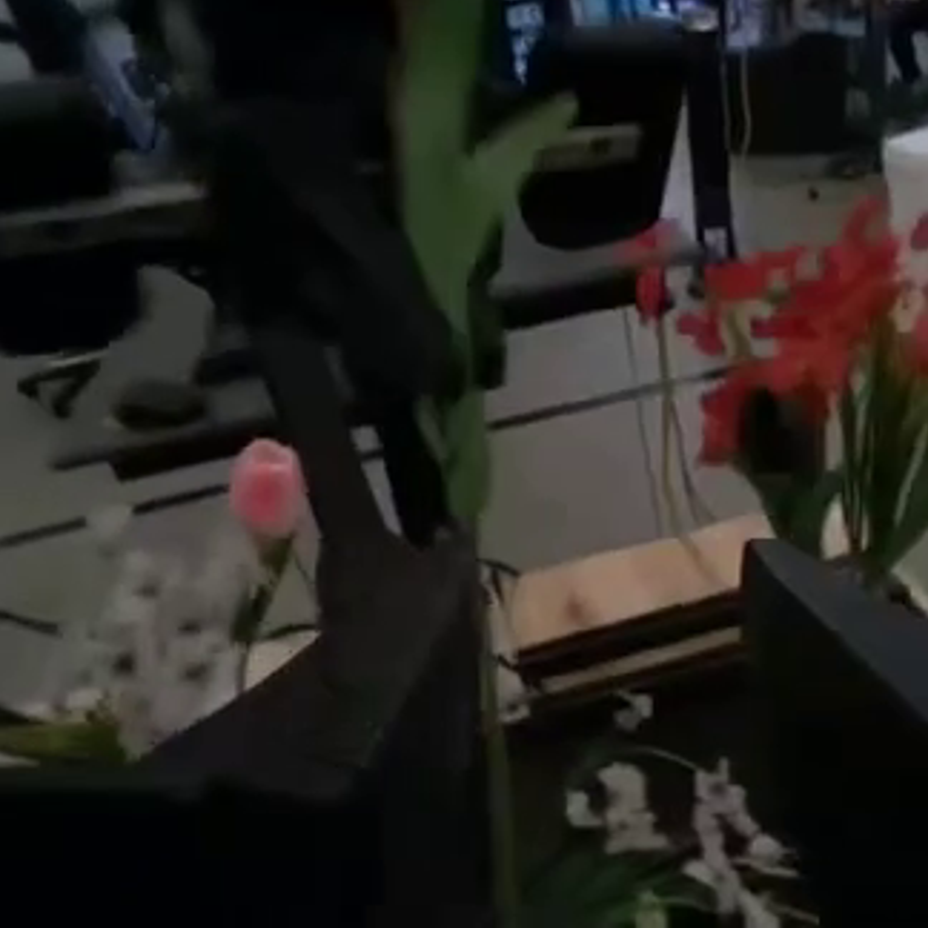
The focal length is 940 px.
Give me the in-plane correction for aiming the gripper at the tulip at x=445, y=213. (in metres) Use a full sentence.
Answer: For a straight-on approach to the tulip at x=445, y=213, shift the end effector 0.029 m to the left and 0.026 m up.
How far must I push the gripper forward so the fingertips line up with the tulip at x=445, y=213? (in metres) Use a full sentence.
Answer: The fingertips would come level with the tulip at x=445, y=213 after a forward move of 0.110 m.
